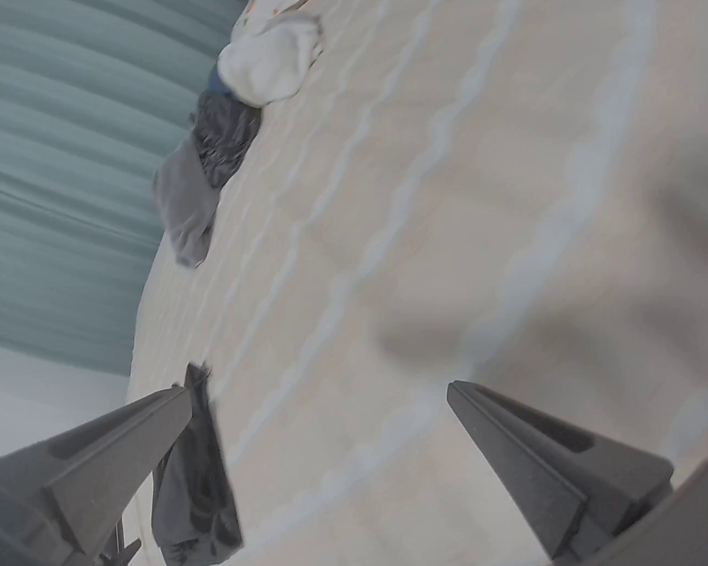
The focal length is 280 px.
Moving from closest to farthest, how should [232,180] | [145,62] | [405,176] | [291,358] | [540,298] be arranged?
[540,298], [405,176], [291,358], [232,180], [145,62]

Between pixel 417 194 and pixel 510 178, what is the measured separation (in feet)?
0.160

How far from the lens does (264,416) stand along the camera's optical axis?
0.205m

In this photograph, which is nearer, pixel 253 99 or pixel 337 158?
pixel 337 158

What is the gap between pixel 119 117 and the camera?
98.8cm

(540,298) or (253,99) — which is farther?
(253,99)

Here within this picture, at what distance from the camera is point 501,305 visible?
10.7 cm

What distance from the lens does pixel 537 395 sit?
0.090m

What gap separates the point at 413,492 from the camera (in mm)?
112

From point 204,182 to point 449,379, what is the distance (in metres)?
0.509

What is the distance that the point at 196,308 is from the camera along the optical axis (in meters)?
0.403

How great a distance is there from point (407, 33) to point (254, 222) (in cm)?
24.2

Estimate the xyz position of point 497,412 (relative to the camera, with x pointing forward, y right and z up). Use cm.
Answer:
(7.4, 4.1, -3.6)

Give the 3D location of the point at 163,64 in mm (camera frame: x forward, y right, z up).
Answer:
(941, -909, 1068)

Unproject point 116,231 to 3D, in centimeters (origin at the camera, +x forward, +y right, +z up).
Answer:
(135.1, -145.4, 28.7)

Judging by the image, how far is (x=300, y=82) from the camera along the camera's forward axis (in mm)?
307

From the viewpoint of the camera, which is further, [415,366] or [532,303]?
[415,366]

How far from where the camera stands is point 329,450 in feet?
0.496

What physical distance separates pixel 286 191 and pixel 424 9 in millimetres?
204

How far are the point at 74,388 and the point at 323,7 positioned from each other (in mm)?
3117

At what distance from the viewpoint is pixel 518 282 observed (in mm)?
103

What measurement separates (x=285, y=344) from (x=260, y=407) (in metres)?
0.060

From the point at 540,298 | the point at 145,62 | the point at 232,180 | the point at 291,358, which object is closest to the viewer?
the point at 540,298
